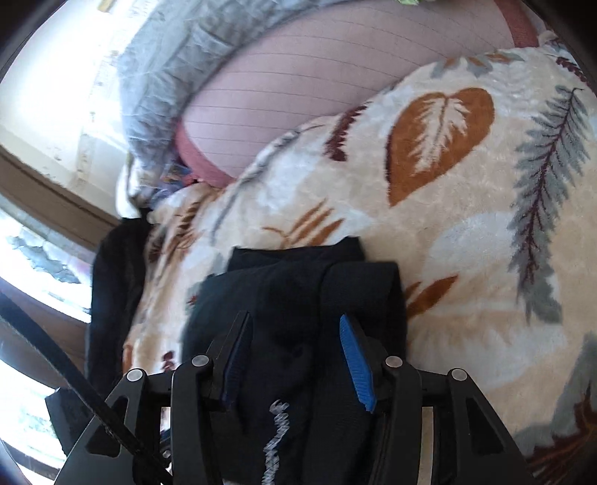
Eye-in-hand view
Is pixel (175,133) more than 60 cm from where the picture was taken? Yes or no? No
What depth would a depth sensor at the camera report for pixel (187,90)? Looking through the camera, pixel (187,90) is about 30.2 cm away.
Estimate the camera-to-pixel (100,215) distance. The distance between the lens and pixel (100,215) is 89.3 cm.
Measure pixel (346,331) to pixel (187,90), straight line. Between pixel (346,331) and pixel (187,90), the distance is 45.2 cm.
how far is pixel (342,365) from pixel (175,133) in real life The Euclidean distance from pixel (175,133) to pixel (342,365) measures 53.2 cm.
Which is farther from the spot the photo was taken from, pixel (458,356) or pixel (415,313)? Seen from the camera, of pixel (458,356) and pixel (415,313) the further one is pixel (415,313).
